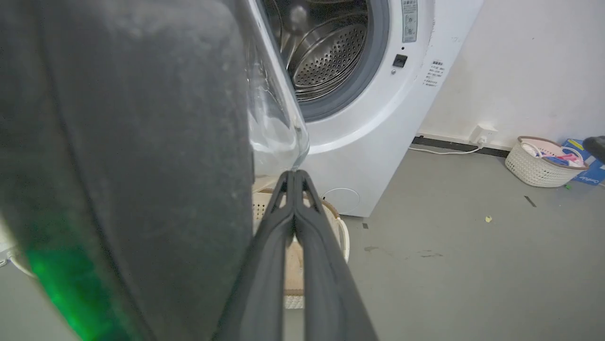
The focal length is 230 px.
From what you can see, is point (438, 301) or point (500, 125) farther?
point (500, 125)

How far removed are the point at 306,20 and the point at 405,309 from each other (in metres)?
0.851

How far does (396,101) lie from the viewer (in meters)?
0.484

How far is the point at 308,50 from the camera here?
761 millimetres

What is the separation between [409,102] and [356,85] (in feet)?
0.377

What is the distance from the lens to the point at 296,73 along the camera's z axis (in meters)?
0.802

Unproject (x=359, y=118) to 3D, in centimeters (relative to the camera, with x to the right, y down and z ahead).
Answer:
(13.5, -10.5, 52.1)

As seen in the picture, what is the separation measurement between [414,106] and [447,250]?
0.503 metres

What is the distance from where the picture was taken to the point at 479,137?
3.653 feet

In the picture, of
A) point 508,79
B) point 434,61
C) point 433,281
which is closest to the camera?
point 434,61

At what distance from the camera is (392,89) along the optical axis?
47.9 cm

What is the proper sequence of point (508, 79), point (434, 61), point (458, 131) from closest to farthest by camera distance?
point (434, 61), point (508, 79), point (458, 131)

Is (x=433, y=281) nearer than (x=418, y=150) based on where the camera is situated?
Yes

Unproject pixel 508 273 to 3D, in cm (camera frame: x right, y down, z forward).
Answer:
(63.2, 32.8, 66.9)

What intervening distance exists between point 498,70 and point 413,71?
2.696 feet

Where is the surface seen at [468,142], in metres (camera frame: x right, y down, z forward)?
(0.860, -0.118, 1.159)

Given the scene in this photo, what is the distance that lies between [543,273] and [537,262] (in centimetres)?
4.2

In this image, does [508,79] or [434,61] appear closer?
[434,61]

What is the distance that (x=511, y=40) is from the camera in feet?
2.841

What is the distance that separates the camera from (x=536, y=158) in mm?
991

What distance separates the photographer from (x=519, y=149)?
1068 millimetres

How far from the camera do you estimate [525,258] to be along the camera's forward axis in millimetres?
720

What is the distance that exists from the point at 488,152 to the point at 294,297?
1316mm
